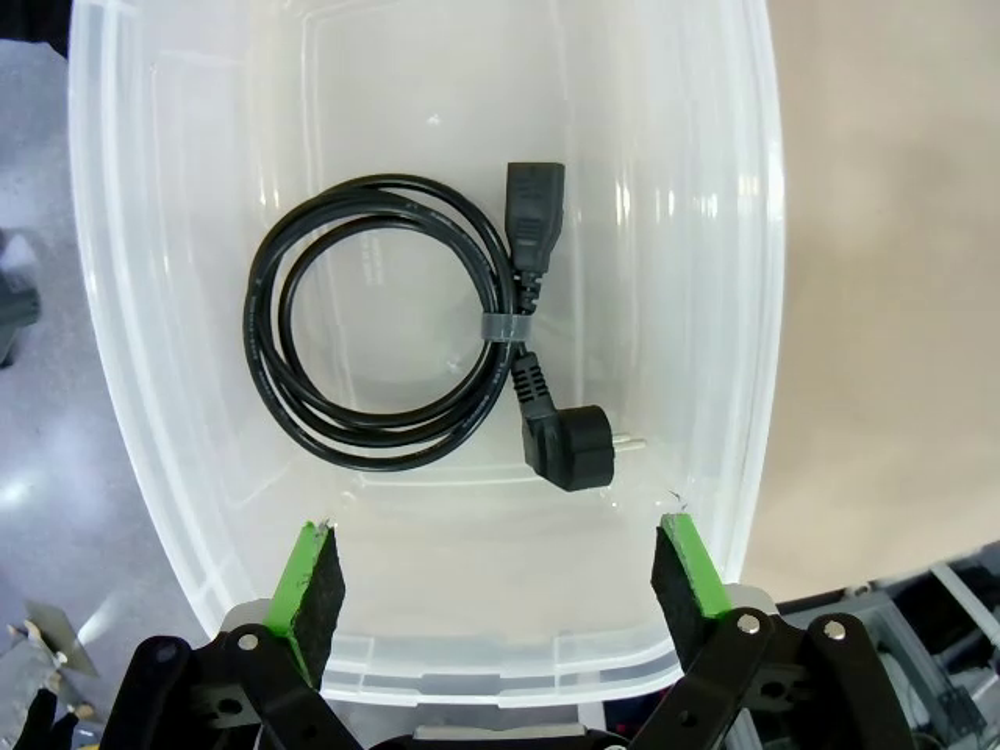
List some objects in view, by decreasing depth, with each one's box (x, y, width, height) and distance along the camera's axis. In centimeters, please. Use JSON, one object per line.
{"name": "black power cable", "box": [244, 164, 370, 325], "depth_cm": 23.4}
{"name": "clear plastic bin", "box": [70, 0, 713, 706], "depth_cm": 18.9}

